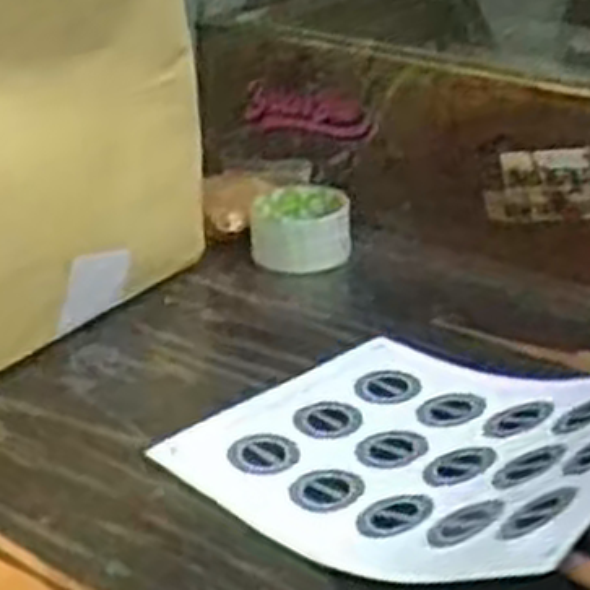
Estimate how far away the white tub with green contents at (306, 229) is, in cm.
106.7
